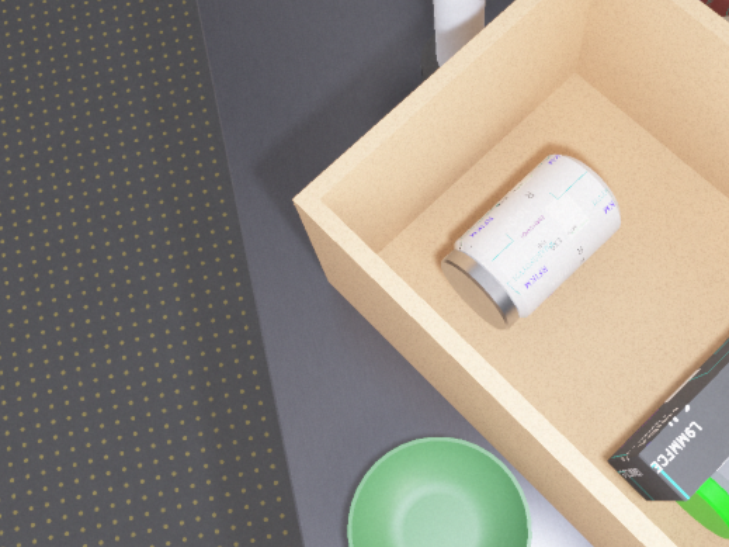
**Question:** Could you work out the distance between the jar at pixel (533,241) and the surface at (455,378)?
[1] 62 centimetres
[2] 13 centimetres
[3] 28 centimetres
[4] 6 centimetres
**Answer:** 2

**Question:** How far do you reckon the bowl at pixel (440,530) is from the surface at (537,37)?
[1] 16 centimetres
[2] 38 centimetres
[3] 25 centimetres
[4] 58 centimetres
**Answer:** 2

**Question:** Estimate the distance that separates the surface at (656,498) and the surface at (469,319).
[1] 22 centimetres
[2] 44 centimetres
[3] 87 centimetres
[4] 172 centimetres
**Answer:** 1

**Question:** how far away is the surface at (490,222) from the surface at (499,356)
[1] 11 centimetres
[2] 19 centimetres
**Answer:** 1

